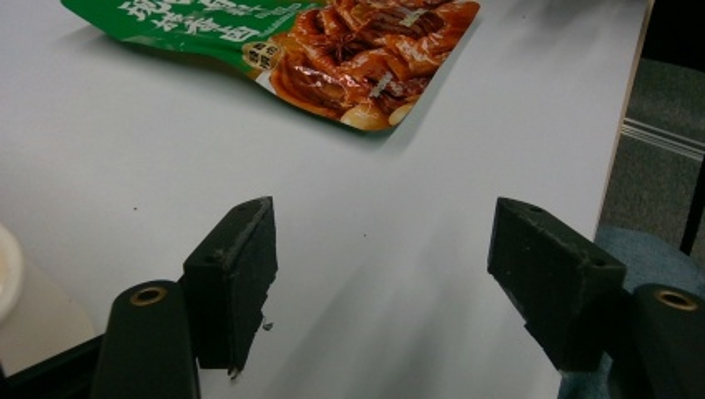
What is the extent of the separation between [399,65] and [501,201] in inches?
5.38

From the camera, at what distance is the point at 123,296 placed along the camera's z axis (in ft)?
0.21

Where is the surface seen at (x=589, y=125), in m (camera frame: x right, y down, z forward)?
(0.128, -0.040, 0.194)

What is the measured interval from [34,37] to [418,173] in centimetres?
27.0

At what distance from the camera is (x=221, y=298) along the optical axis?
66 mm

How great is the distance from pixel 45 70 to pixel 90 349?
23.5cm

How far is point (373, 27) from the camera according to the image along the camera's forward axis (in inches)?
8.94

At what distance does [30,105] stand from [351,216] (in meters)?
0.19

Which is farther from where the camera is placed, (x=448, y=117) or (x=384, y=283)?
(x=448, y=117)

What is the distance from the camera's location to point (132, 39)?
0.22 metres

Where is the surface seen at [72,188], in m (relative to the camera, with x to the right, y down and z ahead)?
(-0.127, -0.005, 0.162)

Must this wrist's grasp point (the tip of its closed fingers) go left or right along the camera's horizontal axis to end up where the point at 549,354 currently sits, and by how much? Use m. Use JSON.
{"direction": "right", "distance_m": 0.032}

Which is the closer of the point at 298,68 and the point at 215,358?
the point at 215,358

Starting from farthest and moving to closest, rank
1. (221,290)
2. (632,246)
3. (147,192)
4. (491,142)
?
1. (632,246)
2. (491,142)
3. (147,192)
4. (221,290)

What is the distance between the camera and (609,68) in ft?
0.74

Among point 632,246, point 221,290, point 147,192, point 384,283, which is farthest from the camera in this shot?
point 632,246

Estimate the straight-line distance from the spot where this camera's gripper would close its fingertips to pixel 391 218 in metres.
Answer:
0.04

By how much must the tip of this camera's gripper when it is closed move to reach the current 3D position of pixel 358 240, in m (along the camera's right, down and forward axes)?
(-0.007, 0.009, 0.036)

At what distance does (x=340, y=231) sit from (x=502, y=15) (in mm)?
222

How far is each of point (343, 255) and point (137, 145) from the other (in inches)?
4.75

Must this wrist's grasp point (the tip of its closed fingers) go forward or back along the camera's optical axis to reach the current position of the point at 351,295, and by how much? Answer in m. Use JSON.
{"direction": "forward", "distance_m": 0.021}

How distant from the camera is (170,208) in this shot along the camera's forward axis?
0.16 metres

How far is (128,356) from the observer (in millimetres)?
51

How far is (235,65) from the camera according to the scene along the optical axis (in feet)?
0.67

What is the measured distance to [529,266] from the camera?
0.08 meters

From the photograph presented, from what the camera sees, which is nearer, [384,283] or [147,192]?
[384,283]

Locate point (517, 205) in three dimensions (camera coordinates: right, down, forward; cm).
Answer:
(4.2, 0.1, 9.2)
